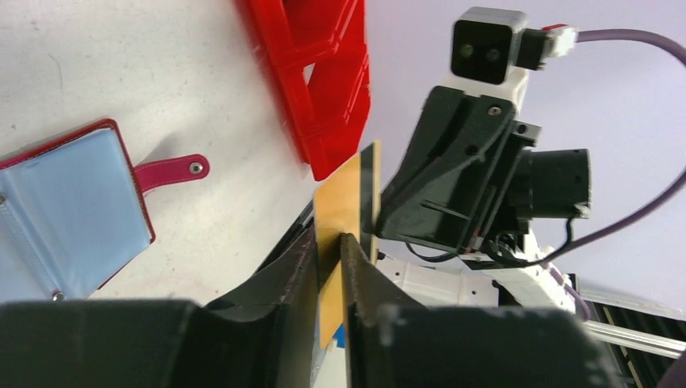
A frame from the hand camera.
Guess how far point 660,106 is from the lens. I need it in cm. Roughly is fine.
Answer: ~61 cm
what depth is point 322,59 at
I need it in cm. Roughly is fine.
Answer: ~39 cm
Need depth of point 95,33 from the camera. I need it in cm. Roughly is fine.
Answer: ~21 cm
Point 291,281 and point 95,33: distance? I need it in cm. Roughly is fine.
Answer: ~22 cm
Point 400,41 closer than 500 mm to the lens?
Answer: no
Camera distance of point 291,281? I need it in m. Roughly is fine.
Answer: ~0.09 m
